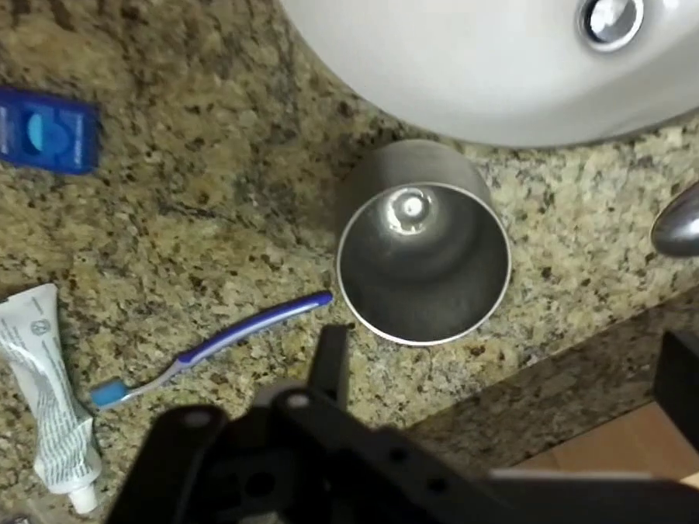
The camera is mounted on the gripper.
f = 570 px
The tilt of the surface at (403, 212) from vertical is 76°.
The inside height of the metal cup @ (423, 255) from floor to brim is 0.095 m.
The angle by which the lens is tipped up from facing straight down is 22°.
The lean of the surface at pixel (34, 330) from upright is 42°.
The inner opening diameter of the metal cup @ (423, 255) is 0.075 m.
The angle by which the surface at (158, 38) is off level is 0°.
